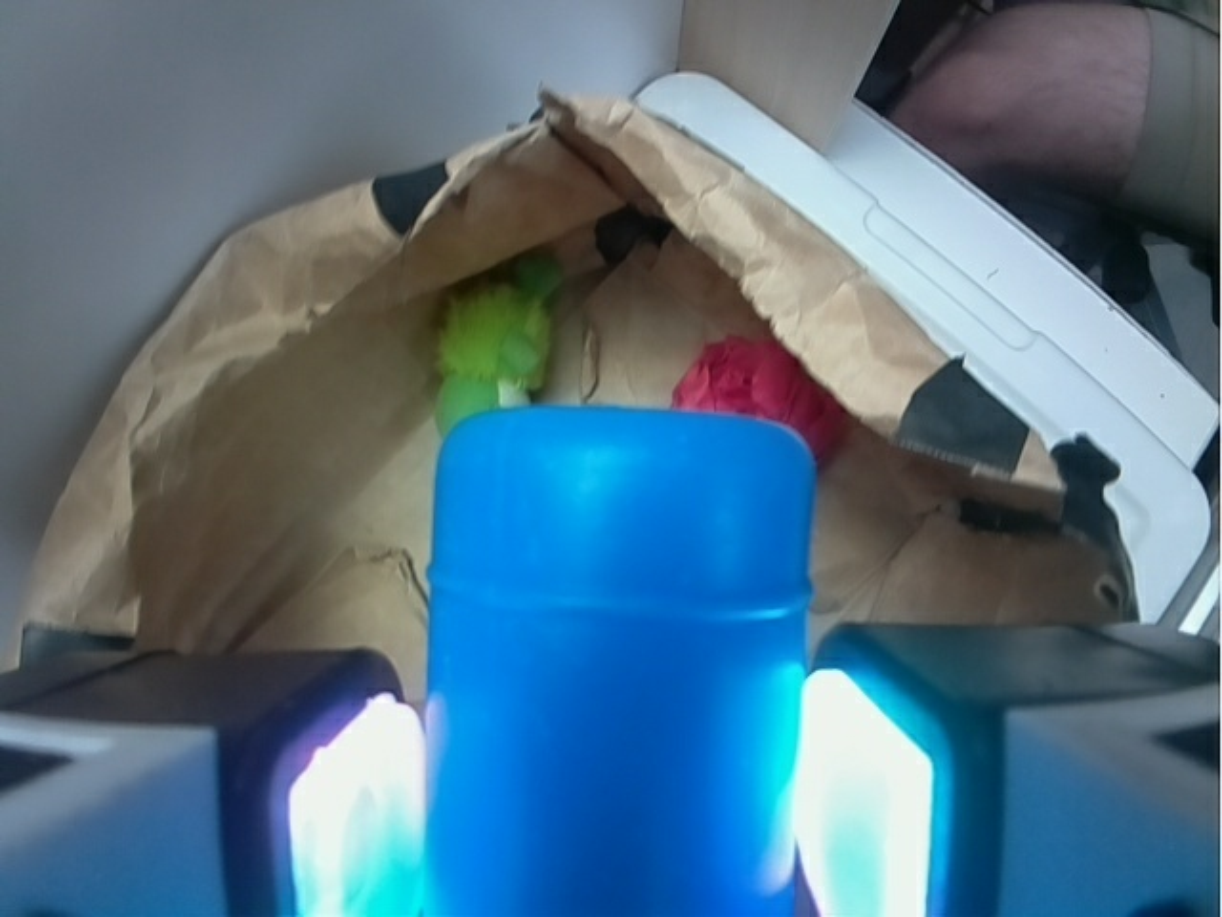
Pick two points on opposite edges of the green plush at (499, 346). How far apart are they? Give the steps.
Physical span ≈ 3.8 cm
Opposite edges: (440, 337), (547, 354)
Apparent span = √((547 - 440)² + (354 - 337)²) = 108 px
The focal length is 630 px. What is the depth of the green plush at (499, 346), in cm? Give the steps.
Distance = focal length × physical span / apparent span = 630 × 3.8 / 108 = 22.2 cm
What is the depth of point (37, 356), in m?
0.14
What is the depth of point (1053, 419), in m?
0.23
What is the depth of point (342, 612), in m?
0.23
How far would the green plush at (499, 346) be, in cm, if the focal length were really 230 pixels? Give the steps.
Distance = focal length × physical span / apparent span = 230 × 3.8 / 108 = 8.1 cm
